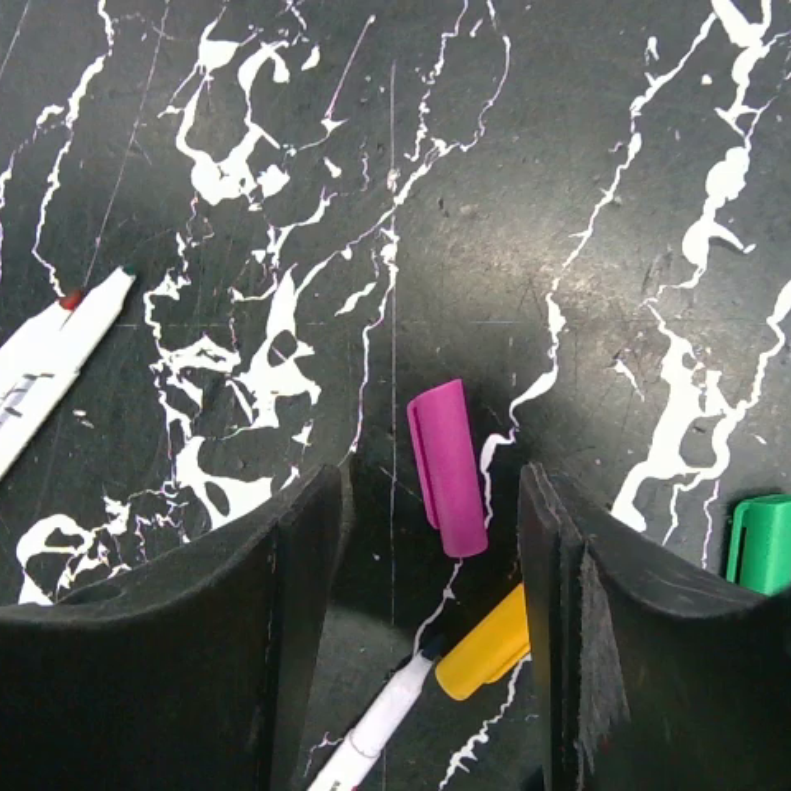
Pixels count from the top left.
If a printer prints this photo starting from its top edge, which of the purple cap at (439, 421) or the yellow cap at (498, 643) gets printed first?
Answer: The purple cap
Which side of the yellow cap at (498, 643) would I tap, left or right as seen in the image, to move it closer to the green cap at (768, 523)?
Answer: Left
